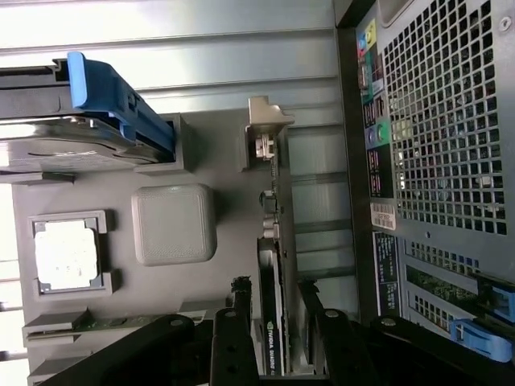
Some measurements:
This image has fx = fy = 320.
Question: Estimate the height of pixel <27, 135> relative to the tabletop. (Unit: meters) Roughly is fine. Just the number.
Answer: 0.14

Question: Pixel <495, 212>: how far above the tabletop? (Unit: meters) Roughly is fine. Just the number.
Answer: 0.13

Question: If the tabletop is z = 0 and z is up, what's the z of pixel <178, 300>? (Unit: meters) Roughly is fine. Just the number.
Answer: 0.00

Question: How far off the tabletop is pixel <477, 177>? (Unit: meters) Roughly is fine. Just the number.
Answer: 0.12

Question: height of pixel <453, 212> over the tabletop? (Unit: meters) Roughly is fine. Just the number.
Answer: 0.11

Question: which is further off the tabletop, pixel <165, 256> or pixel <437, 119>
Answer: pixel <165, 256>

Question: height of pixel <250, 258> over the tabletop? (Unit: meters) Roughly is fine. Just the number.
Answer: 0.00

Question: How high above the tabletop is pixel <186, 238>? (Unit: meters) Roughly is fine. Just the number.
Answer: 0.14

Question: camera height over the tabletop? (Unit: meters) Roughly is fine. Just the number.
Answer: 0.26

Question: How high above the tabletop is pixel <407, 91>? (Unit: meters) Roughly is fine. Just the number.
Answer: 0.08

